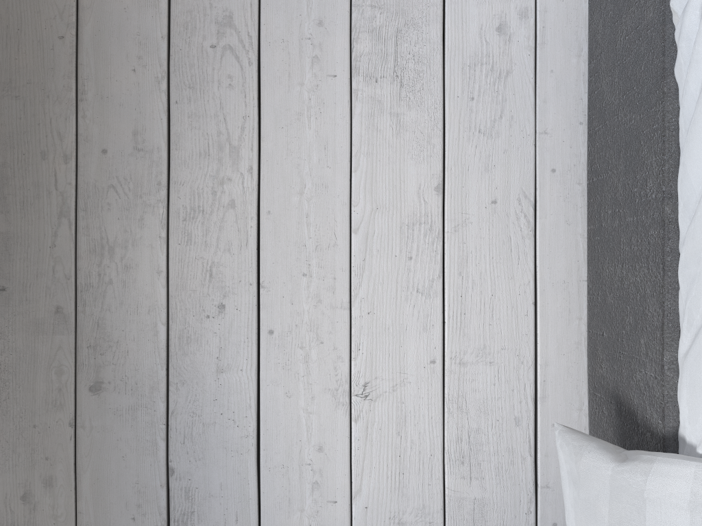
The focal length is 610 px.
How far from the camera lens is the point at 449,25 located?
1146mm

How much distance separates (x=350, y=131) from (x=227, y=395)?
0.55m

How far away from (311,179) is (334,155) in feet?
0.20

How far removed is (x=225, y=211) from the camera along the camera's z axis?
1.14 m

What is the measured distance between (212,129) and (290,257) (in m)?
0.28

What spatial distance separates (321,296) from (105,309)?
0.41m

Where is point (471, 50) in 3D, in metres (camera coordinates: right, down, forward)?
(0.23, -0.40, 1.15)

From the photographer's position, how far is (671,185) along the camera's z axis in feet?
2.71

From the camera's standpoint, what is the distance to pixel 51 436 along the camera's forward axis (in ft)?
3.75

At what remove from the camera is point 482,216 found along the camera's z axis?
3.76 ft

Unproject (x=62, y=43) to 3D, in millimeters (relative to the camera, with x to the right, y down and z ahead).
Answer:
(-543, -410, 1145)

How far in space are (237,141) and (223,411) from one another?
0.51 m

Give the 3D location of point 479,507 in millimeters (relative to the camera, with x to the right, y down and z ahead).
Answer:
(241, 464, 1142)

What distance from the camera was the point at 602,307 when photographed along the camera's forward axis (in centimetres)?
103

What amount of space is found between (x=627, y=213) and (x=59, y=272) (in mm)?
1003

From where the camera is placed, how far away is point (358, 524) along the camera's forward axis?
3.75 ft

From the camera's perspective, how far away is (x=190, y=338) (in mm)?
1142

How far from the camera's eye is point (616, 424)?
38.7 inches
